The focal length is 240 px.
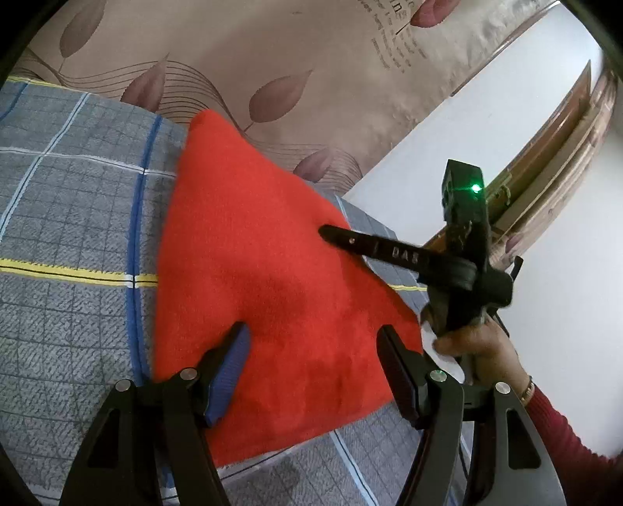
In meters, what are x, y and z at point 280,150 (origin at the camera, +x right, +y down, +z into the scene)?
(-0.046, -0.158, 0.321)

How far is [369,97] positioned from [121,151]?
321 mm

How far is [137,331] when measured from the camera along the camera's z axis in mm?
91

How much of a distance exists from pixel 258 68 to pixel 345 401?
1.064ft

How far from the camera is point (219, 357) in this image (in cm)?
8.3

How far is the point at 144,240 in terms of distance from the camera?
12.6 centimetres

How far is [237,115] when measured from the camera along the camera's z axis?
24.8 cm

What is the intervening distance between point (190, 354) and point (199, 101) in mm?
272

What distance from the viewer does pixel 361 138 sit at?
13.87 inches

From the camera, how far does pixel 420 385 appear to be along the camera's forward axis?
66mm

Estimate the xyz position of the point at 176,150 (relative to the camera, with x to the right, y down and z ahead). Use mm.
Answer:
(-139, -112, 200)

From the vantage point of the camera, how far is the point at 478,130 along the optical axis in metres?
0.42

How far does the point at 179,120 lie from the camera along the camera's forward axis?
0.734 feet

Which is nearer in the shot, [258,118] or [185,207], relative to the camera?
[185,207]

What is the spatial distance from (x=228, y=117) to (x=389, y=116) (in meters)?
0.25

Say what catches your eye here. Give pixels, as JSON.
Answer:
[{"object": "red garment", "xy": [253, 273]}]

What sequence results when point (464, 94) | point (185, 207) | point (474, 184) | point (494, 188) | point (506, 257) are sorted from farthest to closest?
point (506, 257)
point (494, 188)
point (464, 94)
point (474, 184)
point (185, 207)

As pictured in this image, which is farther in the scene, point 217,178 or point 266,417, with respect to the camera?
point 217,178
